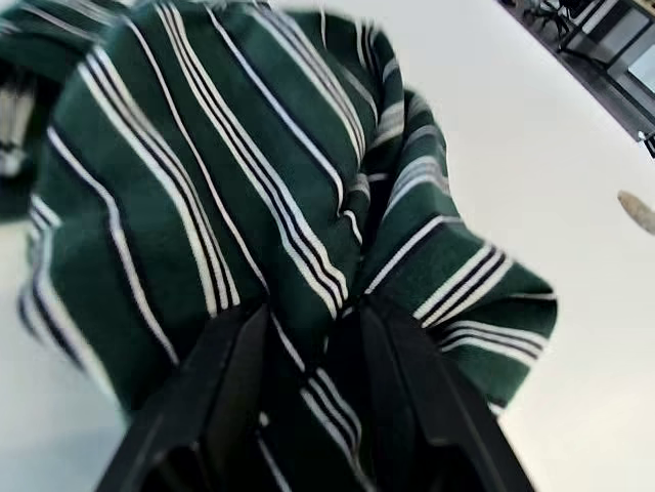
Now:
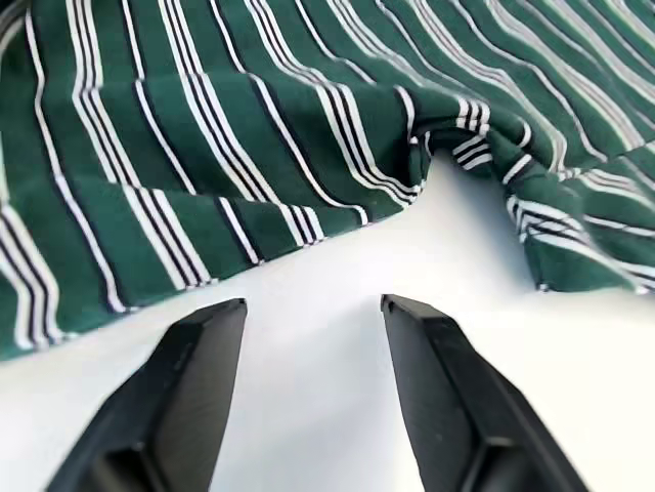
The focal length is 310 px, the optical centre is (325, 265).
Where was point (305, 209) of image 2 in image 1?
moved
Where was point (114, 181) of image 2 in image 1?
moved
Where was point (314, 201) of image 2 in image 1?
moved
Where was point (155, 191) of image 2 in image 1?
moved
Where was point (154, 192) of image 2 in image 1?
moved
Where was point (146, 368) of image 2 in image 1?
on the gripper
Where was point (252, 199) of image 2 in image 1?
moved
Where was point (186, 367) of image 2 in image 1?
on the gripper
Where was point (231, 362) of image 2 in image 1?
on the gripper
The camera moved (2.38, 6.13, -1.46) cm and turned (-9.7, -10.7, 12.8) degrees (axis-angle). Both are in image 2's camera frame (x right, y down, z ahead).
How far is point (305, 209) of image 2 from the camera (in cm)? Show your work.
Match in image 1: it moved, so can't triangulate
Estimated depth ≈ 12.0 cm
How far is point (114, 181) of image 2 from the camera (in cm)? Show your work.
Match in image 1: it moved, so can't triangulate
Estimated depth ≈ 11.3 cm
